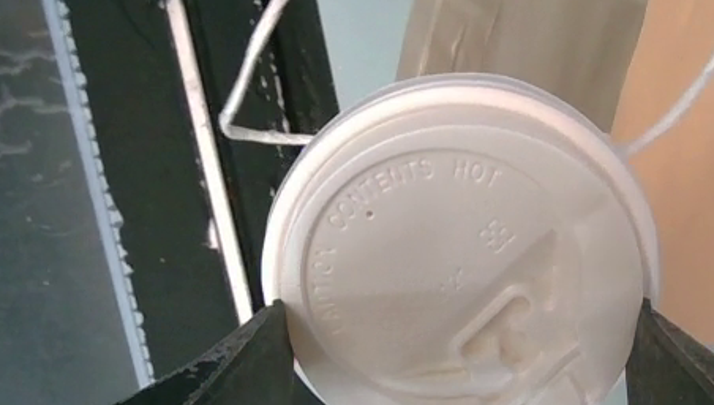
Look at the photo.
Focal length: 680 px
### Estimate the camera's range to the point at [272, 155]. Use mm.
467

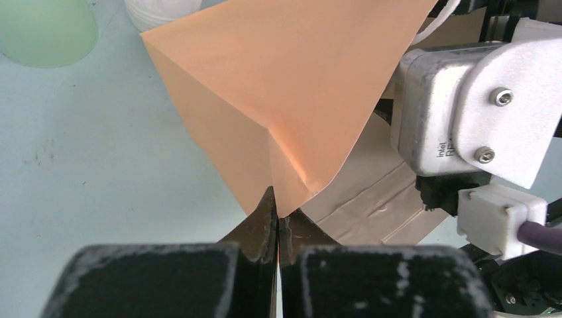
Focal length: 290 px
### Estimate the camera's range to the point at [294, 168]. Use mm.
112

